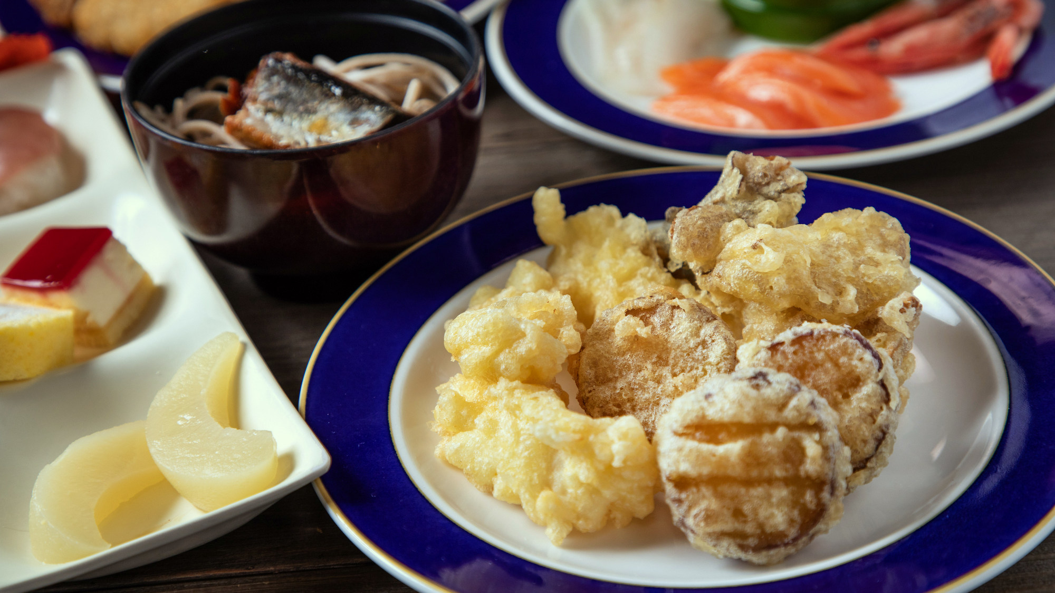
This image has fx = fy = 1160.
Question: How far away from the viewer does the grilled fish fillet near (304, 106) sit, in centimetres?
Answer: The grilled fish fillet near (304, 106) has a depth from the camera of 37.8 centimetres.

